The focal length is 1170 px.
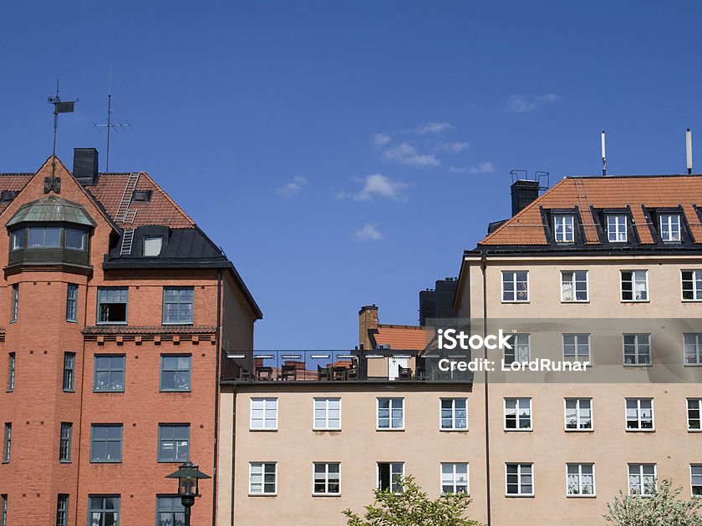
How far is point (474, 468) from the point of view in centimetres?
5082

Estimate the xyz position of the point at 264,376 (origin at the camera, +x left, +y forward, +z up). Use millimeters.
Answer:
(3939, 53189, -5195)

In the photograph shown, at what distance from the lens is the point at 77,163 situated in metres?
59.0

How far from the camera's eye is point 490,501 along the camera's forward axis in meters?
50.3

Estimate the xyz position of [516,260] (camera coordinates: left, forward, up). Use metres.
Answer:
(-7.48, 53.06, 0.13)

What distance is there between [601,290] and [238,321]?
17948mm

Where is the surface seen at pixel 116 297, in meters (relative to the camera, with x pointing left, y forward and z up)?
(10.59, 52.70, -1.57)

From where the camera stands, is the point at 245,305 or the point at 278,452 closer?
the point at 278,452

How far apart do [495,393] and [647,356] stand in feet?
22.7

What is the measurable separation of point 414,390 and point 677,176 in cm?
1734

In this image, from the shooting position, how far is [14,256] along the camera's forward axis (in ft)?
171

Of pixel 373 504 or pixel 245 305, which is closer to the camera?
pixel 373 504

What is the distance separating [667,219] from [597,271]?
4.58 m

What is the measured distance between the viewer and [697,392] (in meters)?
51.3

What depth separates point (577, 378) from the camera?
51.8 meters

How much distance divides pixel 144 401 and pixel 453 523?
48.4 feet

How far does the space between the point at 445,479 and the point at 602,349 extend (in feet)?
29.8

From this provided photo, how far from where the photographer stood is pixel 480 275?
174 feet

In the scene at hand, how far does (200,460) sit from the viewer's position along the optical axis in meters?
50.9

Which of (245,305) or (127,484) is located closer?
(127,484)

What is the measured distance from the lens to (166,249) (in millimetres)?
53654
